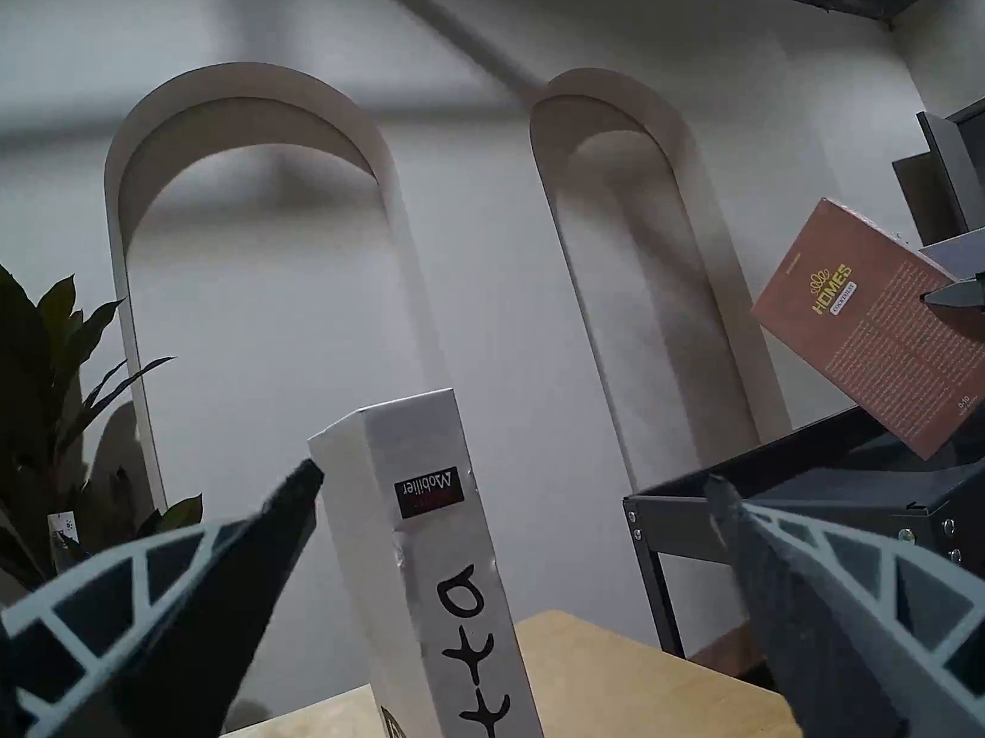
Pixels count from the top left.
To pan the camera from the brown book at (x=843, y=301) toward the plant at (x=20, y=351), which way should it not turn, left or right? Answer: right
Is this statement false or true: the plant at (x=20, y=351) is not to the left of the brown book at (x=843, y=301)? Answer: false
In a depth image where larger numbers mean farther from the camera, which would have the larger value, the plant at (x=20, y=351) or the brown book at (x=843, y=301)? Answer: the plant
